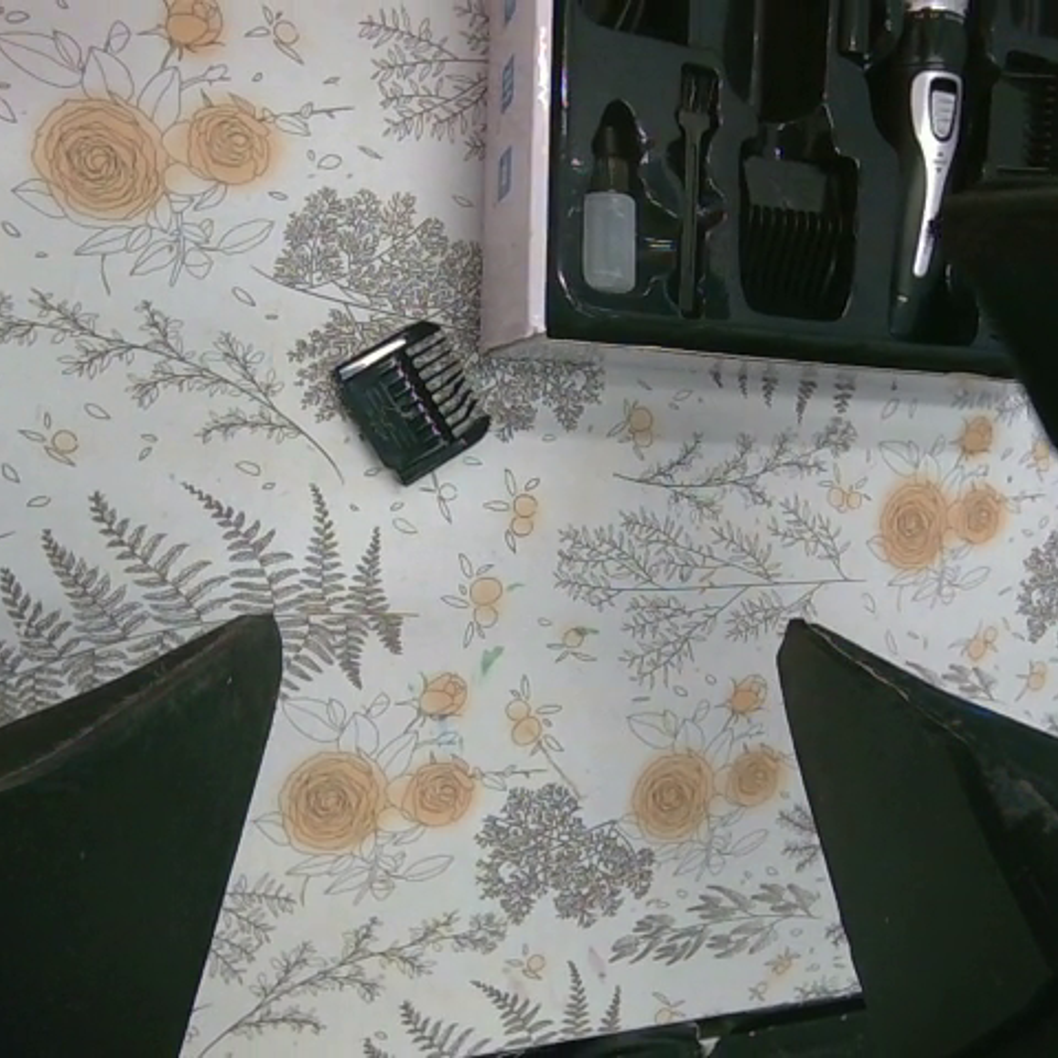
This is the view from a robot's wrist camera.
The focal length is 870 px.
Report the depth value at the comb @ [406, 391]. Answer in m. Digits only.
0.311
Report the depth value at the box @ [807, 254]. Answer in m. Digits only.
0.319
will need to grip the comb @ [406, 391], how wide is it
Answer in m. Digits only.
0.045
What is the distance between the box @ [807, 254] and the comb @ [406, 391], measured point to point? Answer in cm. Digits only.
15.6
